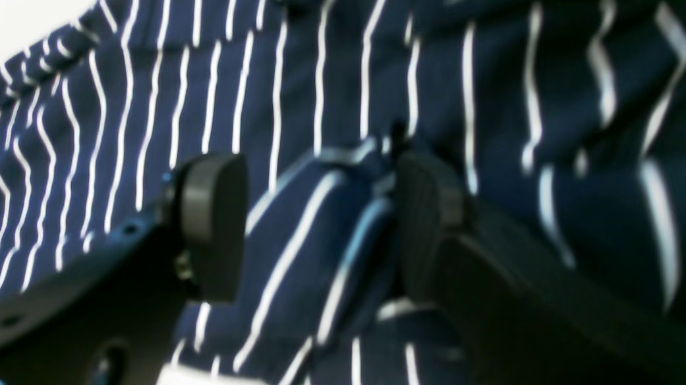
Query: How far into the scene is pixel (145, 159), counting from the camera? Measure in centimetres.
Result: It's roughly 23.9 centimetres from the lens.
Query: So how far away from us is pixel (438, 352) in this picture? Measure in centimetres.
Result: It's roughly 16.0 centimetres from the lens.
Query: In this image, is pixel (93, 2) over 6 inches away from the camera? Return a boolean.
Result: true
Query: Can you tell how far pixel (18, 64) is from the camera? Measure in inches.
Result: Roughly 11.8 inches.
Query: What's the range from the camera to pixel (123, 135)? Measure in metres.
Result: Close to 0.250 metres.
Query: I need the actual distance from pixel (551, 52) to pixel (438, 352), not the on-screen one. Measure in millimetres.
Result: About 143 millimetres.
